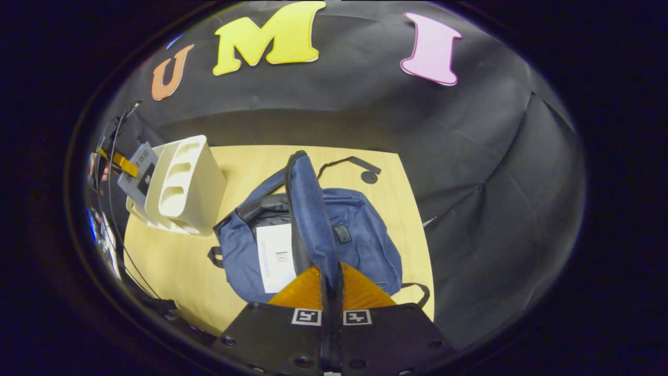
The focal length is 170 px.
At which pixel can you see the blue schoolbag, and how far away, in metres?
(360, 235), 0.372 metres

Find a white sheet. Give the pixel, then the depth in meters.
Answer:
[276, 256], 0.367 meters

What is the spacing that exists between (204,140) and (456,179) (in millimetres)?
910

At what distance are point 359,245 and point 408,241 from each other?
7.38 inches

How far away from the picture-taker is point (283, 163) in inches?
22.40

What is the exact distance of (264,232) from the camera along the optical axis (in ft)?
1.300

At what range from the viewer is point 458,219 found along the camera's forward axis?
71.2 cm

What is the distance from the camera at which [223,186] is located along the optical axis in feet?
1.556

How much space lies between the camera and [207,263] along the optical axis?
35.7cm

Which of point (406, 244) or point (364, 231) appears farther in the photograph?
point (406, 244)

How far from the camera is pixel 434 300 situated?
82.4cm

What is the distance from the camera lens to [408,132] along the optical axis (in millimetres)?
514

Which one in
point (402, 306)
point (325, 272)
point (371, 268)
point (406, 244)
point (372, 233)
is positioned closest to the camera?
point (402, 306)

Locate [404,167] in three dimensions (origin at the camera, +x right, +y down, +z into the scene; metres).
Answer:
(0.314, -0.176, 0.663)

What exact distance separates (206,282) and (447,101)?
0.926m

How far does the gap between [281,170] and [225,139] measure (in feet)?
1.075

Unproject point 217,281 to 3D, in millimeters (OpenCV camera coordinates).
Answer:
(-297, 233, 336)

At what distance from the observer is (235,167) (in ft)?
1.792

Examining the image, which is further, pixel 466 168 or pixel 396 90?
pixel 466 168
